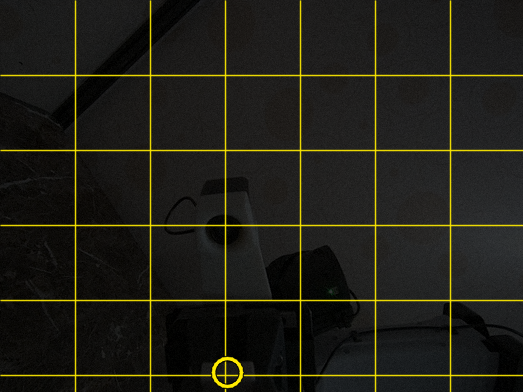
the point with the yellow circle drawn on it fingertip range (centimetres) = 1.1
